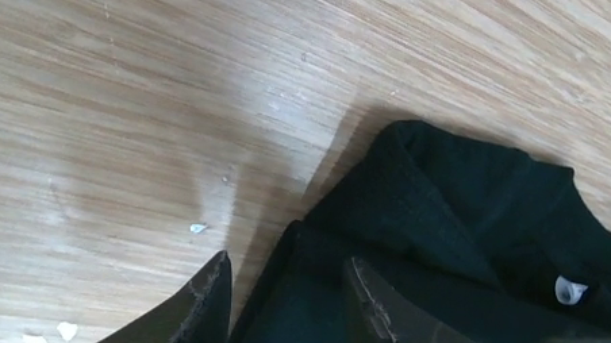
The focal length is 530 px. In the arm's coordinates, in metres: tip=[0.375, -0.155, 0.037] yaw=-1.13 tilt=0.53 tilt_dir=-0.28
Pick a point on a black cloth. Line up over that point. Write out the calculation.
Black cloth: at (469, 226)
Spot straight below the gripper: (262, 226)
Offset right in the image ≈ 0.075 m
Offset up in the image ≈ -0.011 m
Image right, in the arm's axes = (cos(yaw), sin(yaw)) = (cos(-1.13), sin(-1.13)) = (0.427, -0.904)
Image up, in the arm's axes = (-sin(yaw), cos(yaw)) = (0.904, 0.427)
Move = offset right * image right + offset up * image up = 0.075 * (0.427, -0.904) + (-0.011) * (0.904, 0.427) = (0.022, -0.072) m
Target = tip + move = (0.375, -0.155) + (0.022, -0.072) = (0.397, -0.227) m
Distance to move = sqrt(0.022^2 + (-0.072)^2) = 0.075 m
Lined up to begin with (within 0.02 m)? 0.075 >= 0.02, so no
